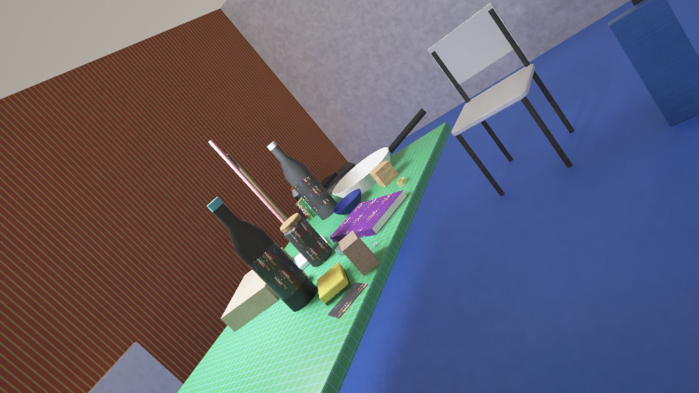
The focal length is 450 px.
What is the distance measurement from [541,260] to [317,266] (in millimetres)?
1086

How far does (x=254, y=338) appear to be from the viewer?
1039 millimetres

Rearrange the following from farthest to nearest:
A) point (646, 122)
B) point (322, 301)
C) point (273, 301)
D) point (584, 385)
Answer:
point (646, 122) > point (584, 385) > point (273, 301) > point (322, 301)

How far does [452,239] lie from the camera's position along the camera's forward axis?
2.45 m

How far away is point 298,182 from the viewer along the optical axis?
1437mm

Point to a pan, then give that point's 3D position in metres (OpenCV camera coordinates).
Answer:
(371, 164), at (0.078, -0.114, 1.579)

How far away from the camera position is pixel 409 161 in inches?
53.19

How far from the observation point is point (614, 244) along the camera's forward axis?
160.1 cm

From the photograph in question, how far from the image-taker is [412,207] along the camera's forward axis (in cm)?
106.1

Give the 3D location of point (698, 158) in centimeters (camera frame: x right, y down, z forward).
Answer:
(129.4, -14.0, 165.8)

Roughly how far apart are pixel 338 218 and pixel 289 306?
429 millimetres

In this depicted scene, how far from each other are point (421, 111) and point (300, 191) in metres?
0.47

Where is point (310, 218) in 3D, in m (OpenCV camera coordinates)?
(-0.140, 0.081, 1.623)

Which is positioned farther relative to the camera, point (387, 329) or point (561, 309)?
point (387, 329)

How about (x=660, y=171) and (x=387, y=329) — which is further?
(x=387, y=329)

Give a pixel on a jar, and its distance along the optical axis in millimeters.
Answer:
[306, 240], 1108 millimeters

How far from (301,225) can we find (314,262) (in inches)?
3.96

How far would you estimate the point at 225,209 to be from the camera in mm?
948

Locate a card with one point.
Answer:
(347, 299)

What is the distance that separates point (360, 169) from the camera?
1.59m

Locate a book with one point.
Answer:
(370, 216)
